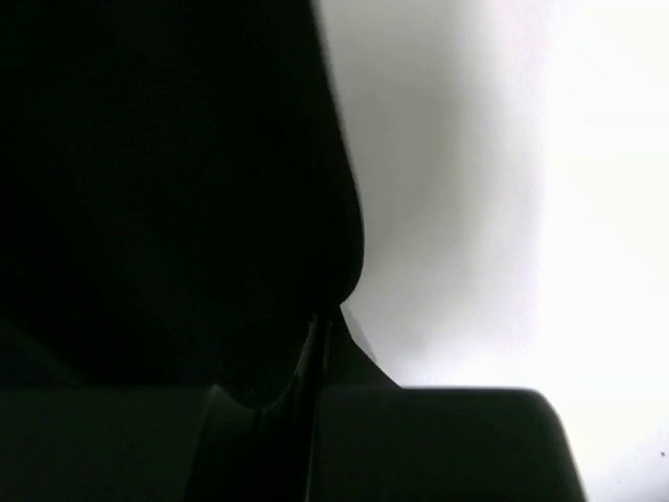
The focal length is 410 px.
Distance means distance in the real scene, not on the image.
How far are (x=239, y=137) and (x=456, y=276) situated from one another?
0.088 meters

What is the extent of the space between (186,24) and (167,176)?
0.040m

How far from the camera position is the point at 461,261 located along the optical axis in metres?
0.145

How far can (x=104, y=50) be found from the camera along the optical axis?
3.99 inches

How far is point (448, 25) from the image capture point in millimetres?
96

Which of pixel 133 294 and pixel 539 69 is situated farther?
pixel 133 294

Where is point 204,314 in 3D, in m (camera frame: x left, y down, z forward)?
(0.049, 0.023, 0.143)

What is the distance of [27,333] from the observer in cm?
14.2

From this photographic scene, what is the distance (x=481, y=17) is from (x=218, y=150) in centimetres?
7.5

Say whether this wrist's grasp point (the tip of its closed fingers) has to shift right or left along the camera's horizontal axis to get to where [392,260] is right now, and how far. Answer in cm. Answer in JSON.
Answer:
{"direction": "right", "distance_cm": 2.2}

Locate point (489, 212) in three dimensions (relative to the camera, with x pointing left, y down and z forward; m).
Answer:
(-0.047, -0.011, 0.132)

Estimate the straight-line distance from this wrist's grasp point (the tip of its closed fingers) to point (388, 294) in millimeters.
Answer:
22

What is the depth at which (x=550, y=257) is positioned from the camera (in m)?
0.147

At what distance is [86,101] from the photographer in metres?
0.106

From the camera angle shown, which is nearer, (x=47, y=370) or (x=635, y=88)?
(x=635, y=88)

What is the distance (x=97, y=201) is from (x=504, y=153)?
12.0cm

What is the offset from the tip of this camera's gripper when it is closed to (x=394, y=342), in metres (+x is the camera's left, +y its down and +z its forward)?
(-0.027, 0.020, 0.019)

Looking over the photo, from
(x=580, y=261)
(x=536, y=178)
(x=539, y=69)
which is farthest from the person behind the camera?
(x=580, y=261)

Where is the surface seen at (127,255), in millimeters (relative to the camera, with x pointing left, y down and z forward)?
(69, 2, 130)

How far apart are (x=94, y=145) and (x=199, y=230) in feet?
0.119

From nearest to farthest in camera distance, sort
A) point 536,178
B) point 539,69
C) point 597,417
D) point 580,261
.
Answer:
1. point 539,69
2. point 536,178
3. point 580,261
4. point 597,417

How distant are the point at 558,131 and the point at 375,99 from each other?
0.055 metres

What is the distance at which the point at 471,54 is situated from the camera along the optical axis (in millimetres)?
101

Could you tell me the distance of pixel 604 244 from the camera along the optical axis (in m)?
0.146

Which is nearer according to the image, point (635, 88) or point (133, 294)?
point (635, 88)

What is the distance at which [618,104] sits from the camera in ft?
0.371

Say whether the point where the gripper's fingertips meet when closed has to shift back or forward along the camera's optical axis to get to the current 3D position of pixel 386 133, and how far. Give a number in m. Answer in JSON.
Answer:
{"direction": "back", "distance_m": 0.037}
